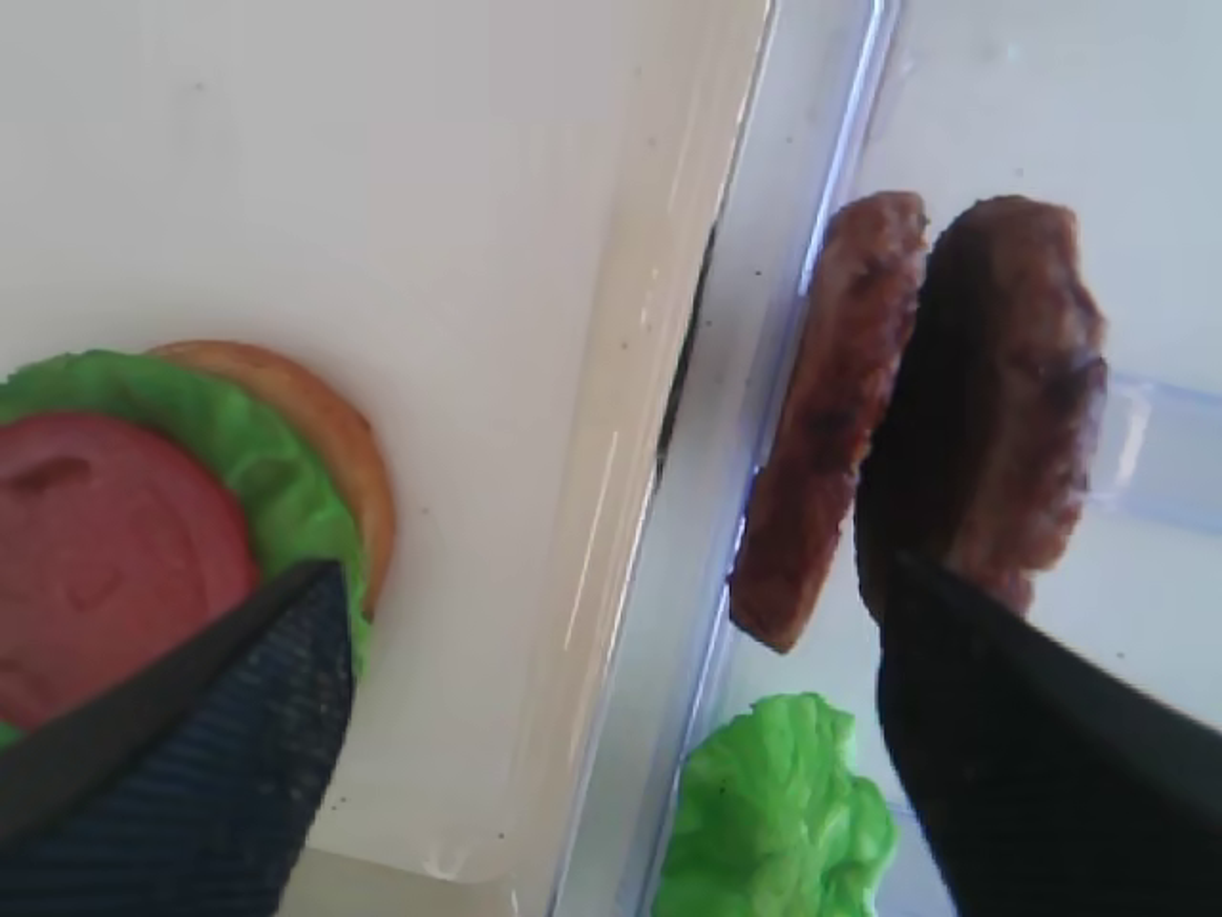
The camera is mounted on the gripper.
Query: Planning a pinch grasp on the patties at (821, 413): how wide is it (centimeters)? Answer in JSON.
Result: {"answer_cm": 1.5}
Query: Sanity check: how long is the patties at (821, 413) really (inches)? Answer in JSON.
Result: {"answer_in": 3.2}
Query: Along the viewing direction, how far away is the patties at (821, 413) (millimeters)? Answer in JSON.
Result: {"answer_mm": 143}
